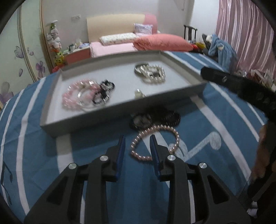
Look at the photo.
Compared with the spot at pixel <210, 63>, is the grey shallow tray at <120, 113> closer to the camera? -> yes
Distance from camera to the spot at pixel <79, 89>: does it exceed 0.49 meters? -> no
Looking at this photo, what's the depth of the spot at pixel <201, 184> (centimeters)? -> 4.6 centimeters
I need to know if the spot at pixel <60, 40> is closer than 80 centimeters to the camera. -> no
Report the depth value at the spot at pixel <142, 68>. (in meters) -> 0.245 meters
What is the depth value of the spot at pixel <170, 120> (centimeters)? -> 16.0 centimeters
